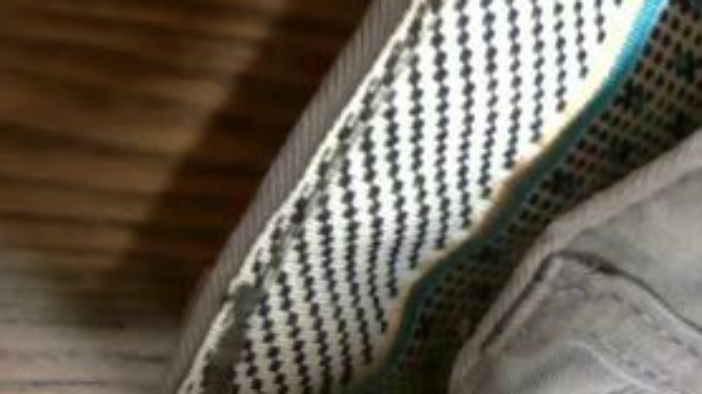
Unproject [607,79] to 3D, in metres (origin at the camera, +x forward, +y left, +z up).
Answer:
(0.083, -0.027, 0.012)

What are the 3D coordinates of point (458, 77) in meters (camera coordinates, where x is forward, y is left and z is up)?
(0.077, -0.010, 0.011)

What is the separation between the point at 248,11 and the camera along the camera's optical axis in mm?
74

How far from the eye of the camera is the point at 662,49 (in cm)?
8.2

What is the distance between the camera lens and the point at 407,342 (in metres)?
0.090

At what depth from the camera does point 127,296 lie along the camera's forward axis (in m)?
0.089

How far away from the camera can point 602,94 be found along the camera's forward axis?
8.4 centimetres

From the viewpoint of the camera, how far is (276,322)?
8.3cm

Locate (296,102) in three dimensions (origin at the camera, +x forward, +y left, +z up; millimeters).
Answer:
(79, 5, 9)

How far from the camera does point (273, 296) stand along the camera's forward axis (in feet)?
0.270

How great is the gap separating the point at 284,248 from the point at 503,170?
0.024 metres

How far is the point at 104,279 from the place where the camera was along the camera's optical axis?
0.087 m

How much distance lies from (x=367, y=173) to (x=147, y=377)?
1.41 inches

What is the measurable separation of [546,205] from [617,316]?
1.8cm

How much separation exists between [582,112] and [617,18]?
0.034 ft

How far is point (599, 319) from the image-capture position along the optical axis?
9.6 cm

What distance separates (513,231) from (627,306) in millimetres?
19
